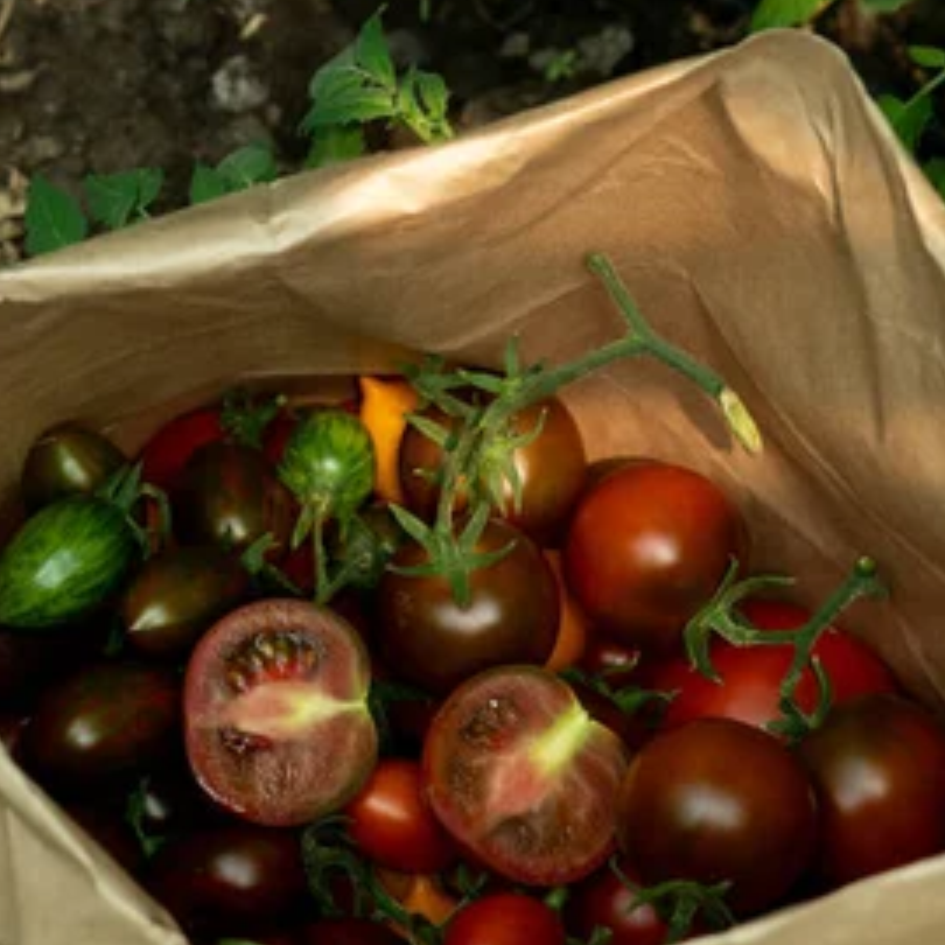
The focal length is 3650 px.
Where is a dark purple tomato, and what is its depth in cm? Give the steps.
Position in the image: (883, 785)
Endpoints: (869, 876), (901, 698)
Span in pixels = √((901 - 869)² + (876 - 698)²) = 181 px
Real span ≈ 4.1 cm
Depth = focal length · real span / span in pixels = 3650 · 4.1 / 181 = 82.7 cm
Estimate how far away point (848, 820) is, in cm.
81.9
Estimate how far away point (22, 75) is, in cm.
101.9
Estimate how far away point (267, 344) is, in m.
0.869
